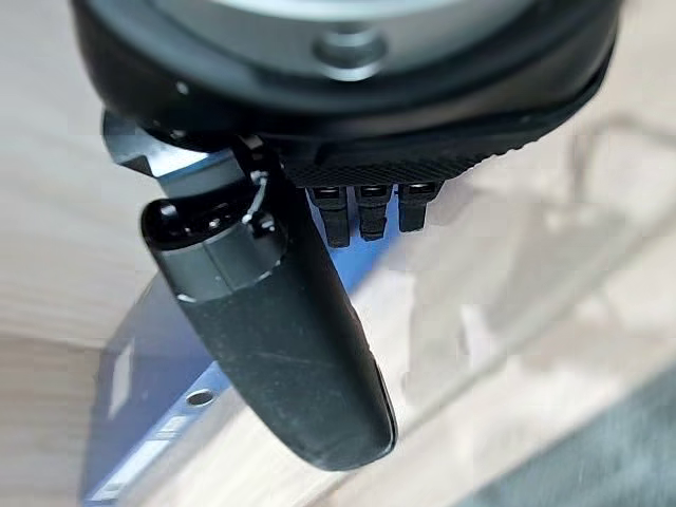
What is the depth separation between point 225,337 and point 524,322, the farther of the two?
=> Point 524,322 sits deeper in the scene than point 225,337, by 8.9 cm.
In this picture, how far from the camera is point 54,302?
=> From the lens, point 54,302 is about 36.4 cm away.
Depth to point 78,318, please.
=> In this image, the depth of point 78,318 is roughly 38.9 cm.
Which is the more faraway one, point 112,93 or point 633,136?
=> As for point 112,93 and point 633,136, the farther away is point 633,136.
